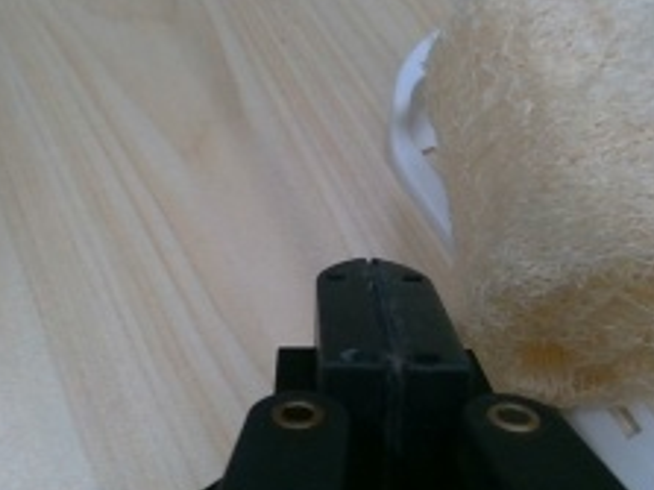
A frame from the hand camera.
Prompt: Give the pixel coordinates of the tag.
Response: I can't see the tag here.

Prompt: the loofah sponge at <634, 162> further than 0.05 m from cam
Yes or no?
Response: Yes

Prompt: Say the depth of the spot at <593, 359>. Report lengths in m. No need to be exact.
Response: 0.11 m

Prompt: The spot at <555, 136> vs the spot at <370, 450>, which is nearer the lens?
Response: The spot at <370, 450>

